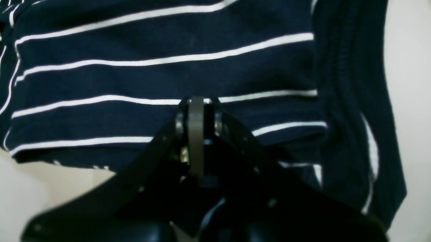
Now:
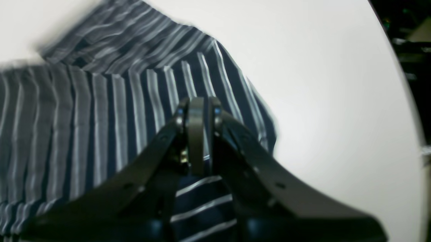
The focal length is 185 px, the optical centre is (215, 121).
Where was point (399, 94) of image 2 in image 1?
out of view
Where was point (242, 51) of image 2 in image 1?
out of view
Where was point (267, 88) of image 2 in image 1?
out of view
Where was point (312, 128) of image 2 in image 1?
out of view
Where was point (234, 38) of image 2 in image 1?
out of view
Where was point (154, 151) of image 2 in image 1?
on the gripper
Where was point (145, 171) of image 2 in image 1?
on the gripper
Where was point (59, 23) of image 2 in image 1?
out of view
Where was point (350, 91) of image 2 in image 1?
out of view
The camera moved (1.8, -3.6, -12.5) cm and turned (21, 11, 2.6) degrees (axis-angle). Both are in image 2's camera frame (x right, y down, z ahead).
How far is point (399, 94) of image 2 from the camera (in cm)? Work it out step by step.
Same point in image 1: out of view, so can't triangulate
Depth by eye ≈ 26.4 cm
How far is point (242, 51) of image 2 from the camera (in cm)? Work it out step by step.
Same point in image 1: out of view, so can't triangulate
Depth by eye ≈ 29.4 cm
